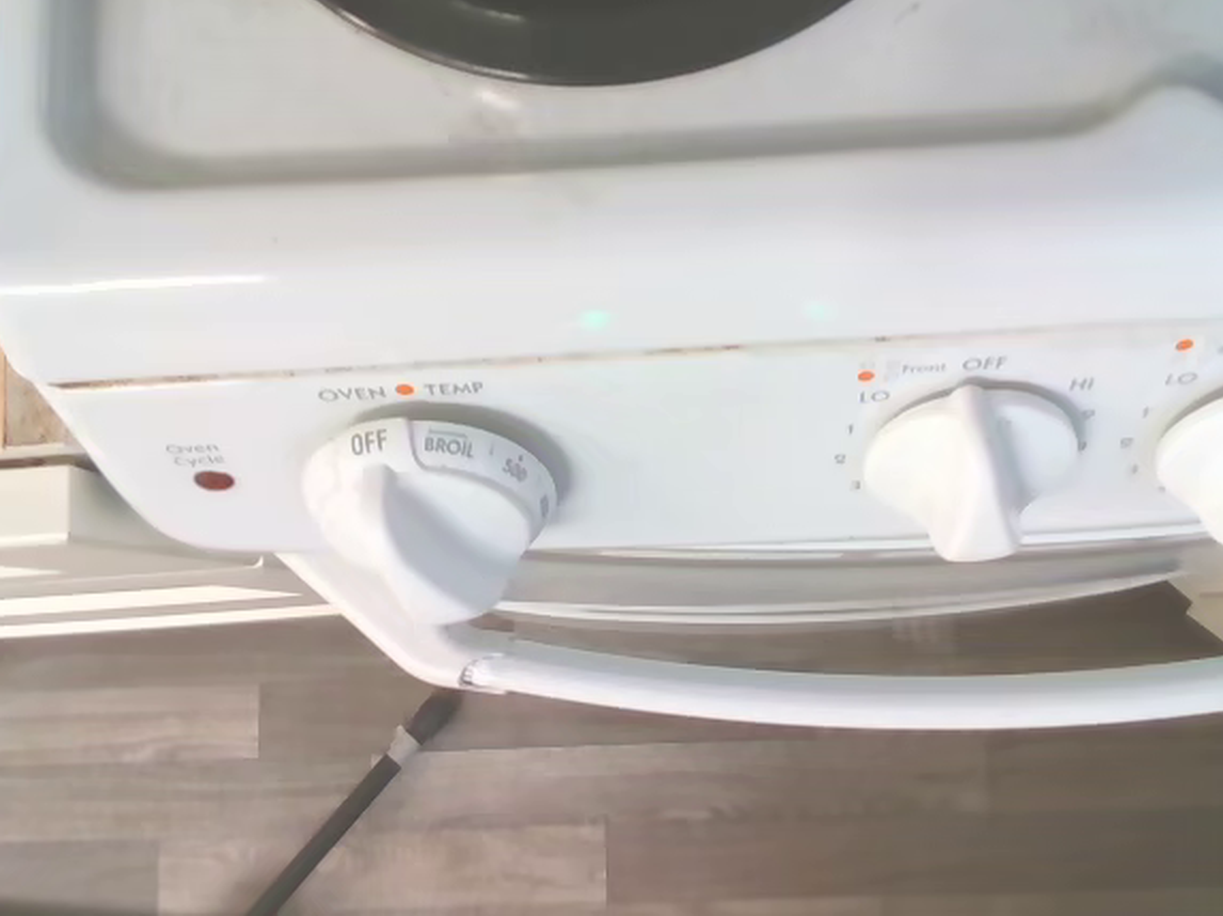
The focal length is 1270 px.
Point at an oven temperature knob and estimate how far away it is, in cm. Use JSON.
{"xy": [417, 513], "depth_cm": 29.4}
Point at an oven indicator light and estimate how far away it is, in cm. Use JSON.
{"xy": [216, 477], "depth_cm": 31.9}
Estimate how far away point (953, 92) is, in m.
0.275
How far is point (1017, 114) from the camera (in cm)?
27.4
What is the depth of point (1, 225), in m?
0.271
